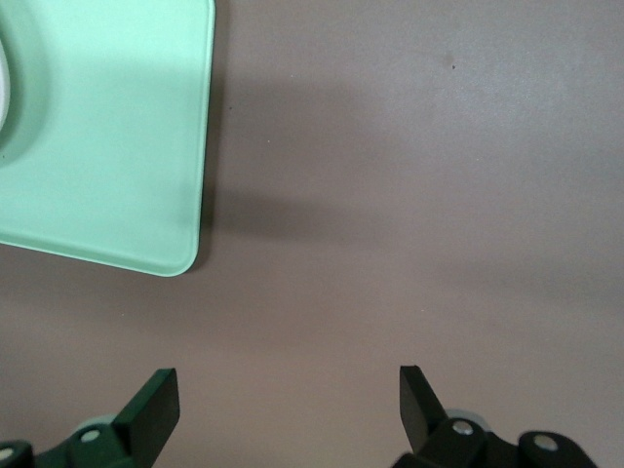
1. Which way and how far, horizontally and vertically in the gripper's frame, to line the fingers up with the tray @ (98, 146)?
The in-plane displacement from the gripper axis to the tray @ (98, 146) amounts to 17.7 centimetres left and 11.8 centimetres up.
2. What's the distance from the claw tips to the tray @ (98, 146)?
The gap between the jaw tips and the tray @ (98, 146) is about 27.9 centimetres.
